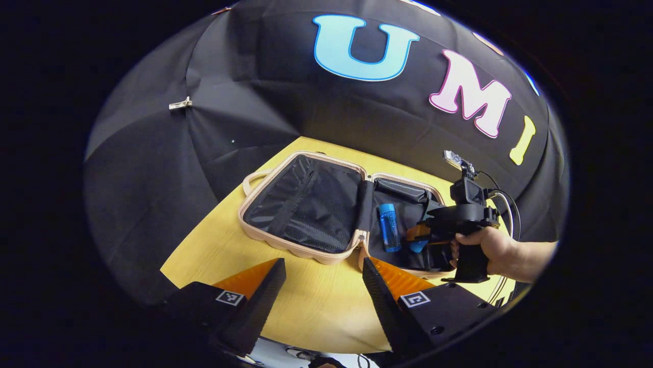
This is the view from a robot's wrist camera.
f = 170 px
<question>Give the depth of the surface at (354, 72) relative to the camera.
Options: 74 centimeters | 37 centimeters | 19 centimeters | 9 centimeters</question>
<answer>37 centimeters</answer>
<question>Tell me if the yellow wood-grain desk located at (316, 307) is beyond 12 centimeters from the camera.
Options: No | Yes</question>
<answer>Yes</answer>
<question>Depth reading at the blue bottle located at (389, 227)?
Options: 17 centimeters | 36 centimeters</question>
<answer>36 centimeters</answer>
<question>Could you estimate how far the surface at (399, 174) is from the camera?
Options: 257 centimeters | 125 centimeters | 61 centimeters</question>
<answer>61 centimeters</answer>
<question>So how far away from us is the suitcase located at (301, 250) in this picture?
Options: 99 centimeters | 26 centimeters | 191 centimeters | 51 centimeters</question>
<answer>26 centimeters</answer>
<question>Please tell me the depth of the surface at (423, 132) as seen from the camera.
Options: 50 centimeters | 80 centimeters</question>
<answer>50 centimeters</answer>
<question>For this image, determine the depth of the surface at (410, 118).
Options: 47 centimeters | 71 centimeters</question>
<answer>47 centimeters</answer>
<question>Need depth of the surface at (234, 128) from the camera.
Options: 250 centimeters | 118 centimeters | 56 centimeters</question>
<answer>56 centimeters</answer>
